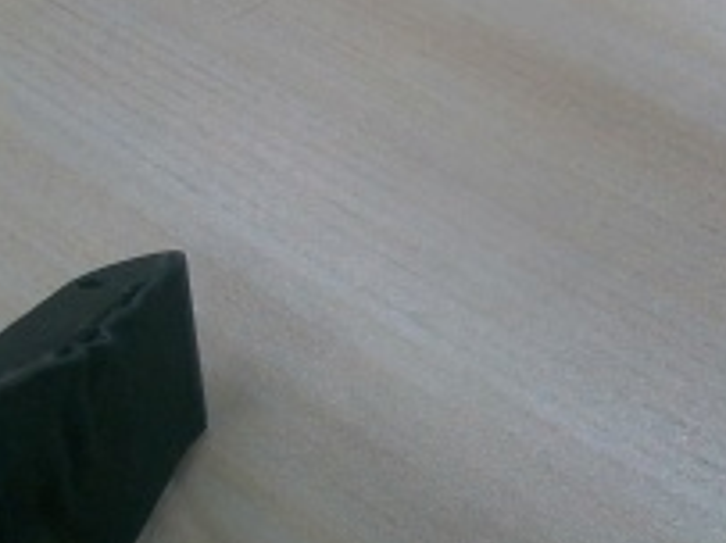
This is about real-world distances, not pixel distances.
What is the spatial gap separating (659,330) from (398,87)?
5.6 cm

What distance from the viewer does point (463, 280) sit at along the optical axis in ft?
0.36

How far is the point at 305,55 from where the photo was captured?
0.13 meters

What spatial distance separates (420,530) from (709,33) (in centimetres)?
9.0

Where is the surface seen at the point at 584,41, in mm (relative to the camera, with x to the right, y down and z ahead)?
(37, -38, 123)

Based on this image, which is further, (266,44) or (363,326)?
(266,44)

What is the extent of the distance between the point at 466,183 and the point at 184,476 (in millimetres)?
55

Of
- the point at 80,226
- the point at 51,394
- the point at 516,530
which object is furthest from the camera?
the point at 80,226

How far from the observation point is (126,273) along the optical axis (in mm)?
81

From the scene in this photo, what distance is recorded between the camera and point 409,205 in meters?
0.12

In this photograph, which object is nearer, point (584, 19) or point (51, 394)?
point (51, 394)

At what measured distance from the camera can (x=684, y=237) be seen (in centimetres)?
10.7

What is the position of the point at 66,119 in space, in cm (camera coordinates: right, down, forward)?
(-4.6, -2.4, 13.0)

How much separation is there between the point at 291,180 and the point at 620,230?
0.05 metres

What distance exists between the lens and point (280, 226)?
0.12 m

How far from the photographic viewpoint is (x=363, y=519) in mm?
99

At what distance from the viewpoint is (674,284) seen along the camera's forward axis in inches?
4.12

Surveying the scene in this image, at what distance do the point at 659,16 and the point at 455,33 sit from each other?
0.04m

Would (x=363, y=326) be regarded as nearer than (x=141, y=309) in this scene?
No

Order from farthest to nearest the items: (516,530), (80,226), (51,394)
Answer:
(80,226) → (516,530) → (51,394)

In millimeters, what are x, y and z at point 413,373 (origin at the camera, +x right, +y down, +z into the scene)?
(7, 14, 105)

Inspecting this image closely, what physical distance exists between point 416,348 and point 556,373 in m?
0.02

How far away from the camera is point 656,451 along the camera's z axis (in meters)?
0.10
